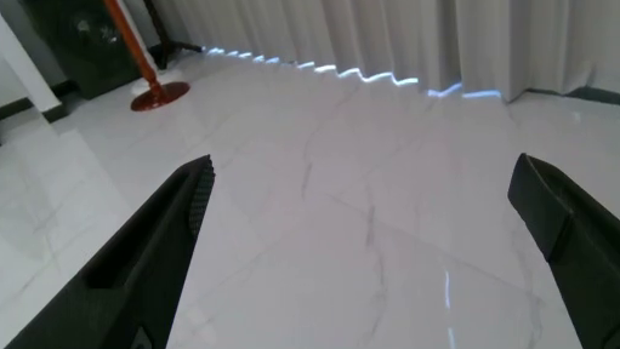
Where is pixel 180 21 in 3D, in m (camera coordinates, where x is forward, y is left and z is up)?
(3.189, 1.025, 1.218)

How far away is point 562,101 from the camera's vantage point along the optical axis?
139.7cm

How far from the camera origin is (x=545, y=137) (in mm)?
1264

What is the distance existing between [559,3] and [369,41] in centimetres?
85.1

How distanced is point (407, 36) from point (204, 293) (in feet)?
4.385

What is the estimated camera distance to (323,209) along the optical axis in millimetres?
1259

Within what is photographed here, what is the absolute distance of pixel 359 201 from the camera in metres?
1.245

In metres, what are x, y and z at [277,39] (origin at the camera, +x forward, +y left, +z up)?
(2.435, 0.196, 0.827)

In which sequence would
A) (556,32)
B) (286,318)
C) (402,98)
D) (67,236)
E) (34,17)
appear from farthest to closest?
(34,17), (402,98), (67,236), (556,32), (286,318)

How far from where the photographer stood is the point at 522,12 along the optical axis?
134.8 centimetres

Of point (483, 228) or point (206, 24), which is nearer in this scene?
point (483, 228)

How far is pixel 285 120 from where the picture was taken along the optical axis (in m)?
1.842

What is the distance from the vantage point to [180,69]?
117.62 inches

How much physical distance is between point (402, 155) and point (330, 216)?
37.1cm

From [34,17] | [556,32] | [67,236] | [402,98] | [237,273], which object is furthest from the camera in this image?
[34,17]

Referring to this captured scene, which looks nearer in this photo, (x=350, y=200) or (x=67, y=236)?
(x=350, y=200)

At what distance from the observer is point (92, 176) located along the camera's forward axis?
74.23 inches

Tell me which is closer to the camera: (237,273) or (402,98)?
(237,273)

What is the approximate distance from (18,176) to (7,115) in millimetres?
1163

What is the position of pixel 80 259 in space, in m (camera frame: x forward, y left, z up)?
(1.379, 0.782, -0.293)

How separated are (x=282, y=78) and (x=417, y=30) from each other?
0.892m

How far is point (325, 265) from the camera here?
3.483 feet

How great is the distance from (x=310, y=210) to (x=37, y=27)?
2.424 meters
